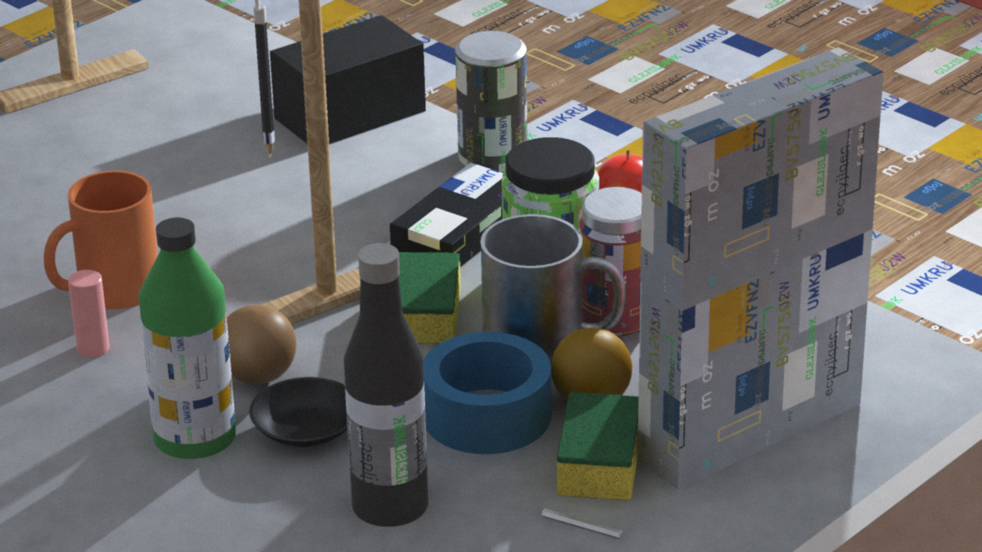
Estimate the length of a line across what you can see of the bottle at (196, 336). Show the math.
Actual size ≈ 6.6 cm
Endpoints: (143, 342), (227, 333)
Apparent size = √((227 - 143)² + (342 - 333)²) = 84 px
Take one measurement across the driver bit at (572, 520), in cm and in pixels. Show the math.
Actual size ≈ 6.6 cm
Endpoints: (542, 512), (621, 535)
Apparent size = √((621 - 542)² + (535 - 512)²) = 82 px
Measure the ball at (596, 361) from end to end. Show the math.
Actual size ≈ 6.5 cm
Endpoints: (551, 366), (630, 358)
Apparent size = √((630 - 551)² + (366 - 358)²) = 79 px
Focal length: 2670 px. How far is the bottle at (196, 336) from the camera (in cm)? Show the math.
Distance = focal length × actual size / apparent size = 2670 × 6.6 / 84 = 209.8 cm
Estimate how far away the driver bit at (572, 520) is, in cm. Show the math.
Distance = focal length × actual size / apparent size = 2670 × 6.6 / 82 = 214.9 cm
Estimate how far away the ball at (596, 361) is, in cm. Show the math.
Distance = focal length × actual size / apparent size = 2670 × 6.5 / 79 = 219.7 cm
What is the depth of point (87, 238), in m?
2.303
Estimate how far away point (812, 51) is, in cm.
414.8
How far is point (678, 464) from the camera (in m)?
2.088
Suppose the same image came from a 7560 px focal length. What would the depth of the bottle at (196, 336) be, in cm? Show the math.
Distance = focal length × actual size / apparent size = 7560 × 6.6 / 84 = 594.0 cm
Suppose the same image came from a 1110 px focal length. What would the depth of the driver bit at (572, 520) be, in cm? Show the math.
Distance = focal length × actual size / apparent size = 1110 × 6.6 / 82 = 89.3 cm
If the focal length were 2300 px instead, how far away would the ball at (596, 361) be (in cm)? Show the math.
Distance = focal length × actual size / apparent size = 2300 × 6.5 / 79 = 189.2 cm
